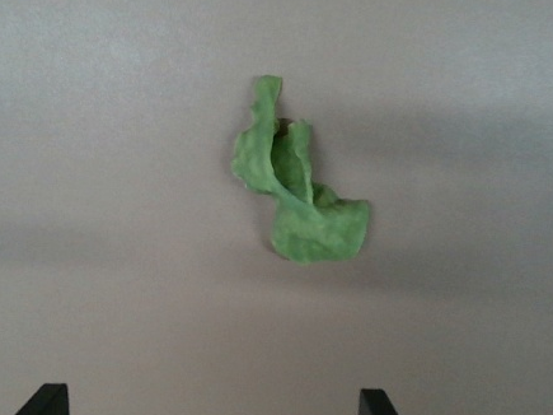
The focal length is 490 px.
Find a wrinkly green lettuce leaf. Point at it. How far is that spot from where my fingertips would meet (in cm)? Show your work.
Where the fingertips would meet: pixel (214, 412), depth ≈ 16.4 cm
Wrinkly green lettuce leaf: pixel (319, 225), depth ≈ 31.0 cm
Ahead = object depth - fingertip depth = 31.0 - 16.4 = 14.6 cm
Right of the fingertips ≈ 5.7 cm
Down from the fingertips ≈ -6.2 cm
Straight-line distance = sqrt(ahead^2 + right^2 + down^2) = sqrt(14.6^2 + 5.7^2 + (-6.2)^2) = 16.9 cm
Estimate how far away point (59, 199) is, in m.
0.351
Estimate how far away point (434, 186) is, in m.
0.341
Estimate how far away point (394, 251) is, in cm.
35.4
